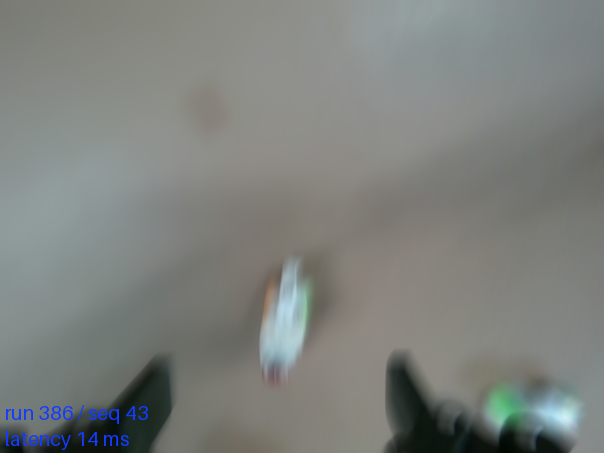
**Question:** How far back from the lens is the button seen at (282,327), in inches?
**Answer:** 10.1

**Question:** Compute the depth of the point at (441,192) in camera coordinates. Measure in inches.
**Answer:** 10.4

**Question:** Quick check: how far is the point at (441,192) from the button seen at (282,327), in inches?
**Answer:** 5.8

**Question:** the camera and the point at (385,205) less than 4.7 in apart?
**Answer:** no

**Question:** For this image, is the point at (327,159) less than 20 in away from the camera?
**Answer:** yes

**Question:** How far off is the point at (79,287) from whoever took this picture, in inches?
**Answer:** 10.8

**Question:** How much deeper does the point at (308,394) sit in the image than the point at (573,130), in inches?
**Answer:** 2.2

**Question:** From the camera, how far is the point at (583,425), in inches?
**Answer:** 13.0

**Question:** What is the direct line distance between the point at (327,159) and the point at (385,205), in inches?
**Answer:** 2.1

